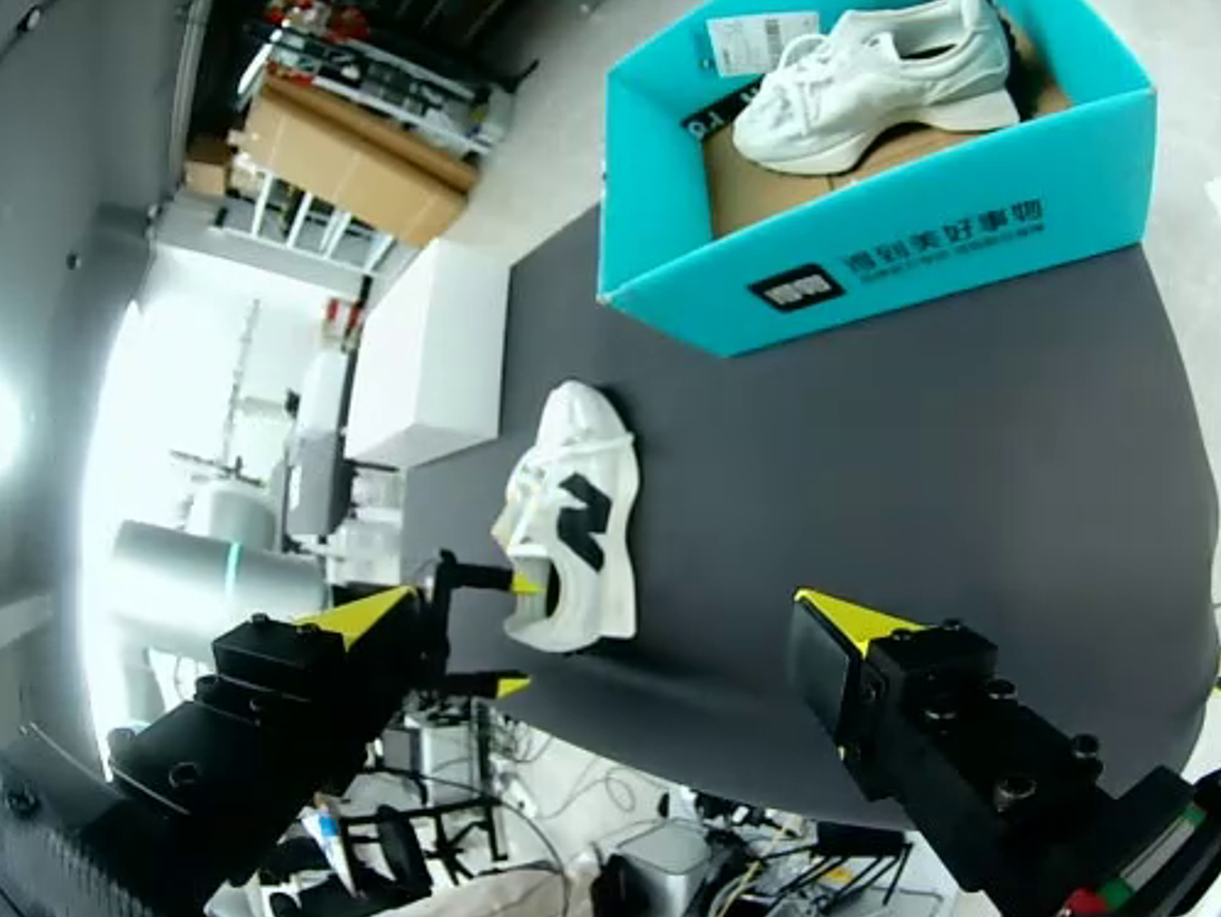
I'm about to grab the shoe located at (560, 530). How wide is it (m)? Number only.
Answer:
0.125
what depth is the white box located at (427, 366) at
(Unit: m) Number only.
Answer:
0.704
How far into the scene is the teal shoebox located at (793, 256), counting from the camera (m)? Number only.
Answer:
0.302
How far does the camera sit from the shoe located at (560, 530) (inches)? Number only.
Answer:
18.8
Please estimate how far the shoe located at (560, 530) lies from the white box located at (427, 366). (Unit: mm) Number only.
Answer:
356
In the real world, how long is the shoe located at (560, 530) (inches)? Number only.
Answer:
11.0
